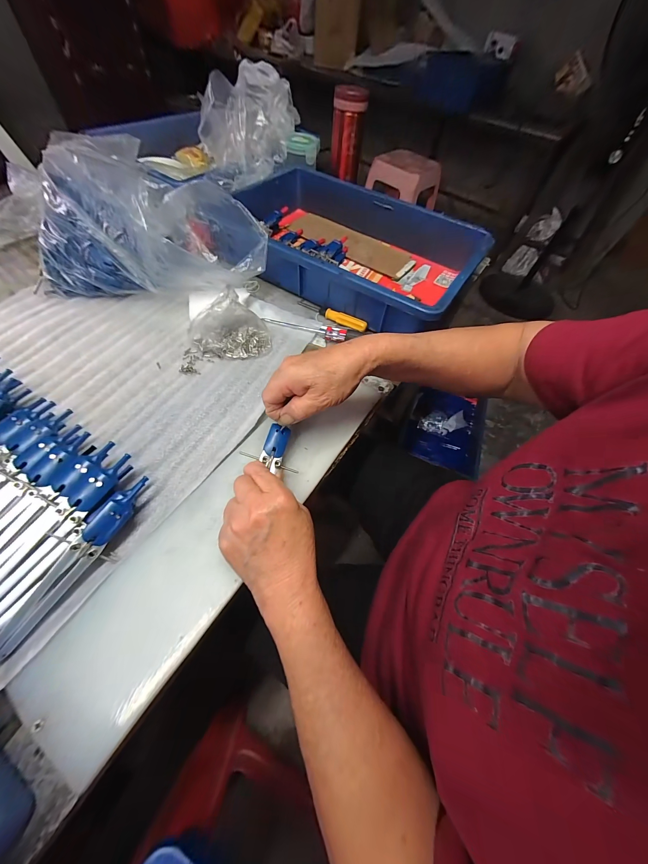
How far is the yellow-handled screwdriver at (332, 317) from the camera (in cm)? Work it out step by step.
Edges: (296, 305), (367, 327)
Real size across the line of sight ≈ 11.7 cm
Size in the image = sqrt((367 - 296)^2 + (327 - 305)^2) = 74 px
Focal length ≈ 280 px
Distance = focal length * real size / size in the image = 280 * 11.7 / 74 = 44.3 cm
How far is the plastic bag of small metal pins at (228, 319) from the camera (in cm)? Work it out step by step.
Edges: (189, 333), (269, 333)
Real size across the line of sight ≈ 10.6 cm
Size in the image = 269 - 189 = 80 px
Distance = focal length * real size / size in the image = 280 * 10.6 / 80 = 37.1 cm
